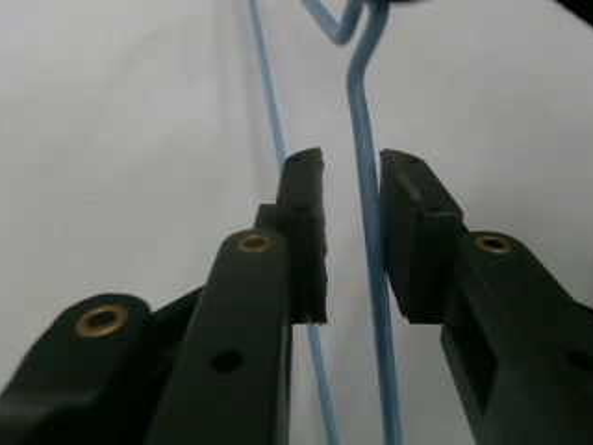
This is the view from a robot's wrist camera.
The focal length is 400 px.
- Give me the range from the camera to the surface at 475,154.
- 26.8 centimeters
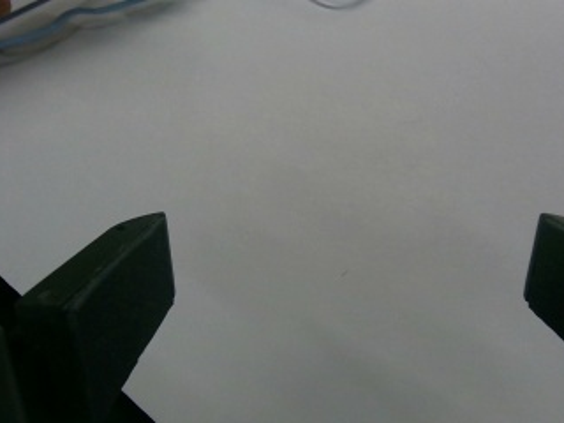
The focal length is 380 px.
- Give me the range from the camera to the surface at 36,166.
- 24.6 centimeters
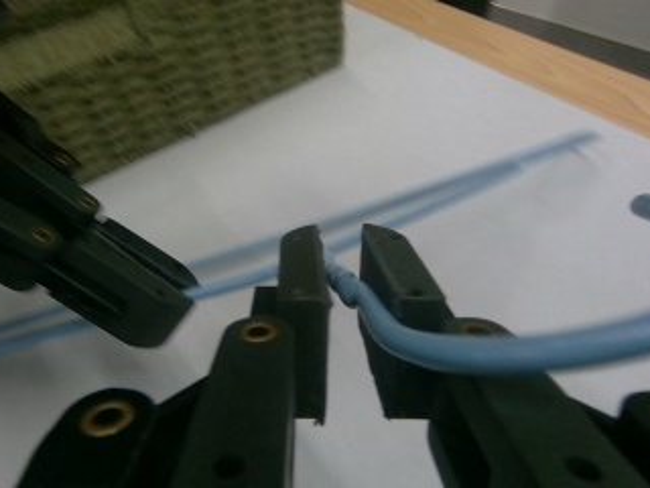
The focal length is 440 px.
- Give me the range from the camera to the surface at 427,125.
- 30.0 centimeters
